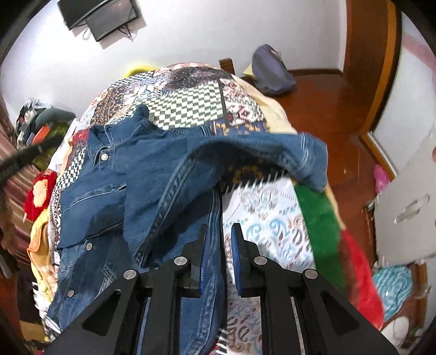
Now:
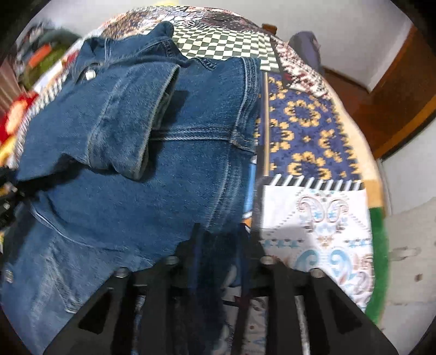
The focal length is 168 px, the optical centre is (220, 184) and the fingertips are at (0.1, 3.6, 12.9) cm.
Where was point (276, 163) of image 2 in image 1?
[225, 181]
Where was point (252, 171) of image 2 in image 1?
[213, 191]
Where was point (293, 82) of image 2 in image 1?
[233, 119]
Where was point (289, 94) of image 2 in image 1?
[230, 131]
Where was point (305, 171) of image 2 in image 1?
[243, 178]
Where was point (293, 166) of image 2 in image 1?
[236, 178]
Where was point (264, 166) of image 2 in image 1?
[219, 185]
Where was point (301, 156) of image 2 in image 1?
[240, 170]
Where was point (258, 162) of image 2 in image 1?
[216, 185]
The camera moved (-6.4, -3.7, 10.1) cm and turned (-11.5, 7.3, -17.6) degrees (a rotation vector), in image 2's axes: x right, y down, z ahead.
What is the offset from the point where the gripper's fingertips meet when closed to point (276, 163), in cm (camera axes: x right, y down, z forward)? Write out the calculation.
Match in image 1: (225, 181)
Lens distortion: small
Corrected for the turn = (225, 181) rotated by (11.5, -7.3, 17.6) degrees = (210, 145)
Shift in x = 210 - 276 = -66 px
Pixels from centre = 210 - 220 = -10 px
Depth = (focal length * move right - pixels from centre * move ahead) / shift = (168 * (-6.4) - (-10) * 10.1) / (-66) = (-1075.2 - (-101)) / (-66) = -974.2 / (-66) = 14.8 cm
Right of the camera ≈ 5.2 cm
Down from the camera ≈ -1.9 cm
Offset = (right, down, depth) - fingertips = (5.2, -1.9, 14.8) - (0.1, 3.6, 12.9) = (5.1, -5.5, 1.9) cm
Between the fingers? no
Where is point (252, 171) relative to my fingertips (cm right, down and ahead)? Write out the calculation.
Match in image 1: (213, 191)
Lens distortion: small
Corrected for the turn = (213, 191) rotated by (11.5, -7.3, 17.6) degrees = (195, 152)
Shift in x = 195 - 252 = -57 px
Pixels from centre = 195 - 220 = -25 px
Depth = (focal length * move right - pixels from centre * move ahead) / shift = (168 * (-6.4) - (-25) * 10.1) / (-57) = (-1075.2 - (-252.5)) / (-57) = -822.7 / (-57) = 14.4 cm
Right of the camera = (x - centre x) * depth / focal length = (252 - 220) * 14.4 / 168 = 2.7 cm
Down from the camera = (y - centre y) * depth / focal length = (171 - 184) * 14.4 / 168 = -1.1 cm
Offset = (right, down, depth) - fingertips = (2.7, -1.1, 14.4) - (0.1, 3.6, 12.9) = (2.6, -4.7, 1.5) cm
Between the fingers? no
